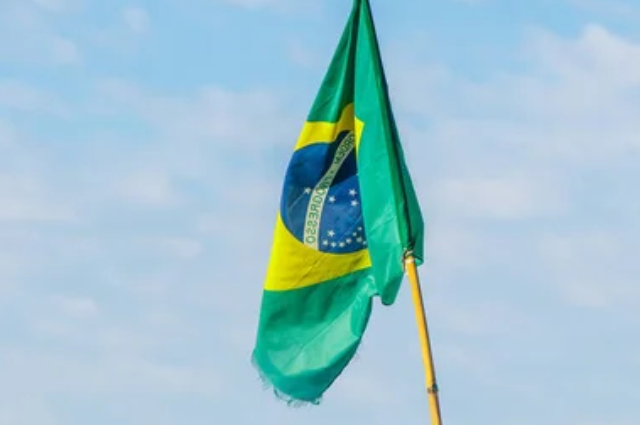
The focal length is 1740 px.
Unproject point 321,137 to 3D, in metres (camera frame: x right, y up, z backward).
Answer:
(0.02, 1.06, -24.57)

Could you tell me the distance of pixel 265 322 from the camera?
81.7 ft

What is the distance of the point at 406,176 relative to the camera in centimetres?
2367

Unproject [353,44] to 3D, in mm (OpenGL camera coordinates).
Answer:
(475, 2362, -24489)

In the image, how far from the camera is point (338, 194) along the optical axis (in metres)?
24.5

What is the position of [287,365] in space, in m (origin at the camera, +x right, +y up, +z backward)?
(-0.45, -2.16, -24.56)

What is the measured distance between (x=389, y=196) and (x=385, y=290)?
1.30 metres

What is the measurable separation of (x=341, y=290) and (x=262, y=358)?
1.55 m

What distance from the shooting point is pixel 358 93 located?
2429 cm

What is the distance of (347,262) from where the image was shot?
959 inches

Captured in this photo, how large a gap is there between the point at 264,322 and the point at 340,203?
2.07 meters

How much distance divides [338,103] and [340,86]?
238 mm

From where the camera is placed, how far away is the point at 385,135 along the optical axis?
2370 centimetres

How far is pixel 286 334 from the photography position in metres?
24.7

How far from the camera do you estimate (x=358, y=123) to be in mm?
24289

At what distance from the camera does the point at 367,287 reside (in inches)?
945

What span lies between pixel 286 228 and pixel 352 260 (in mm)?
1085

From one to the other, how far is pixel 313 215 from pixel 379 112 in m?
1.82
